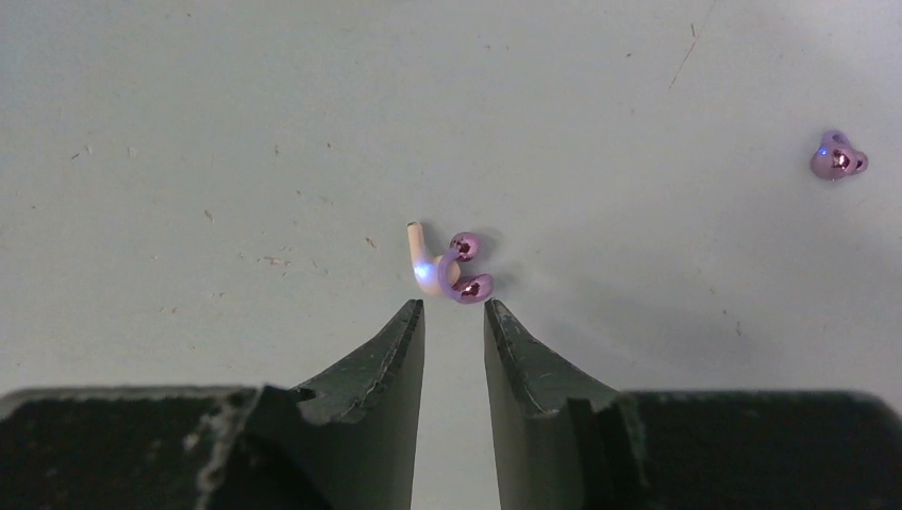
In this picture, the cream earbud at (427, 262) is left of the gripper or right? Answer: left
What's the camera's distance to the cream earbud at (427, 262)? [m] Round it. Answer: roughly 0.19 m
Project the fingertip-to-purple earbud at (472, 290) vector onto the approach axis: how long is it? [m] Round it. Answer: roughly 0.03 m
